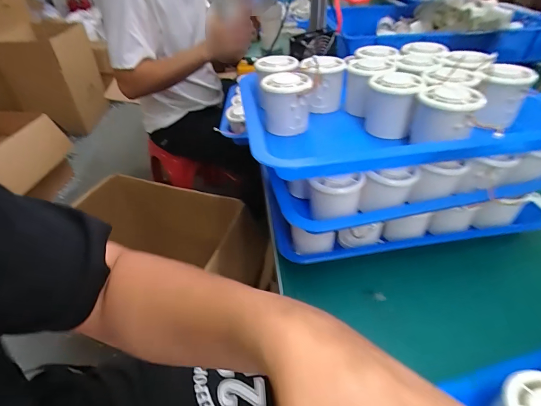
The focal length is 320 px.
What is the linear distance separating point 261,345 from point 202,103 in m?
1.038

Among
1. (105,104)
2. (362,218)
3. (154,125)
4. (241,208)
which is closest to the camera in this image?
(362,218)

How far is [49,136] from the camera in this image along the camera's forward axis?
61.77 inches

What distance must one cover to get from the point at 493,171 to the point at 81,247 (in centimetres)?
40.0

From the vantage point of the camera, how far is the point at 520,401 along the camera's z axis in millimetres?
220

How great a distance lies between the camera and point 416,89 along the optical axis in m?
0.329

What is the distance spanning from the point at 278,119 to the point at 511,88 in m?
0.248

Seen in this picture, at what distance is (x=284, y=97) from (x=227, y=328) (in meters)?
0.254

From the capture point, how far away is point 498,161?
0.333m

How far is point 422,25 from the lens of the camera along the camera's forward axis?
3.504ft

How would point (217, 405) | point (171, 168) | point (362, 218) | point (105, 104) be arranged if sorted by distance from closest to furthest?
point (362, 218) → point (217, 405) → point (171, 168) → point (105, 104)

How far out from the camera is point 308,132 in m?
0.387

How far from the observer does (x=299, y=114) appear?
36.9cm

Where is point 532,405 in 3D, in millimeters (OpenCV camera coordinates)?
(177, 137, 217)

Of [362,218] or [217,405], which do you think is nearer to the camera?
[362,218]

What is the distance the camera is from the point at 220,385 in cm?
45.2

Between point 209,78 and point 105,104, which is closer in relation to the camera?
point 209,78

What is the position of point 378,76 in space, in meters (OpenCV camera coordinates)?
(0.120, -0.141, 0.358)

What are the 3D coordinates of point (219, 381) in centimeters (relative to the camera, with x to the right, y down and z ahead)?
(-7.3, 25.3, 45.7)

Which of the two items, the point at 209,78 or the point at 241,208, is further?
the point at 209,78

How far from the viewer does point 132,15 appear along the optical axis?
2.441 feet

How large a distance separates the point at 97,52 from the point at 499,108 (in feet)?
8.465

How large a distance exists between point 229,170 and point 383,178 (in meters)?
0.868
